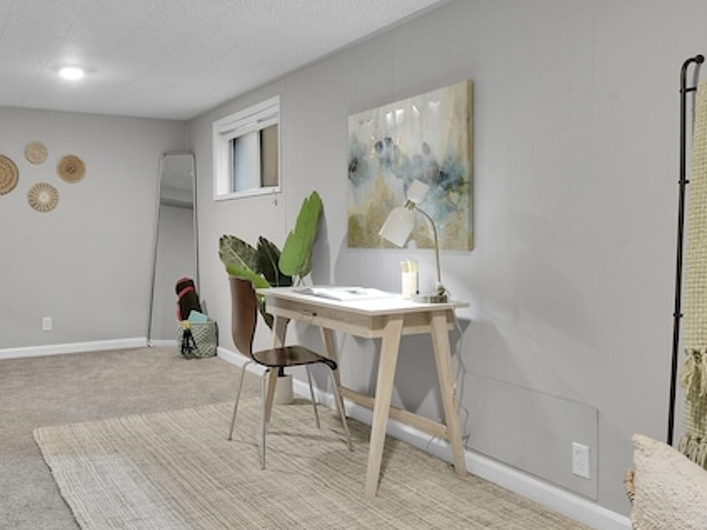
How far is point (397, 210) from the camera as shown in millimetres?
3105

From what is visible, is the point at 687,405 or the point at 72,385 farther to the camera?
the point at 72,385

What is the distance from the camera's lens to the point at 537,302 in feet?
9.00

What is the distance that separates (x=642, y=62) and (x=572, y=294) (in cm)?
85

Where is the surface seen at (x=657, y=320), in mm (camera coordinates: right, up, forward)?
(998, -183, 2316)

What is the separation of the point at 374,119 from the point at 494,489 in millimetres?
1914

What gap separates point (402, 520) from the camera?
2.53m

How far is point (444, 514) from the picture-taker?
103 inches

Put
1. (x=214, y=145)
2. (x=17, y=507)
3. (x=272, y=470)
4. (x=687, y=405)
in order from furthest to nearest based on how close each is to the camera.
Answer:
(x=214, y=145), (x=272, y=470), (x=17, y=507), (x=687, y=405)

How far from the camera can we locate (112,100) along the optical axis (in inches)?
208

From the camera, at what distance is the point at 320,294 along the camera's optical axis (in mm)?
3271

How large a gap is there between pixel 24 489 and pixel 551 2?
2.92 meters

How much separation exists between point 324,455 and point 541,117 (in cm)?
181

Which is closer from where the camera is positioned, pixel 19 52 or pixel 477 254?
pixel 477 254

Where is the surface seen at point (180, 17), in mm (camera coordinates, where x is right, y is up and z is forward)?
(-869, 1248, 3267)

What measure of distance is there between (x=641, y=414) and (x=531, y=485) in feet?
2.03

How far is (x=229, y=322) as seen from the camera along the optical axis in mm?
5504

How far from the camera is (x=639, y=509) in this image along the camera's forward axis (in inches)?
69.5

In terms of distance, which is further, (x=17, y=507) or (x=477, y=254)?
(x=477, y=254)

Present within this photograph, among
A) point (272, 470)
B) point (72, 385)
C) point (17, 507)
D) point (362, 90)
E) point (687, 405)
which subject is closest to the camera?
point (687, 405)

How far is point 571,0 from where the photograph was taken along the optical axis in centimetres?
257

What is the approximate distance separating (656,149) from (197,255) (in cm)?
452

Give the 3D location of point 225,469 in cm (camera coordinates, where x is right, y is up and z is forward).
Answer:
(-58, -93, 301)
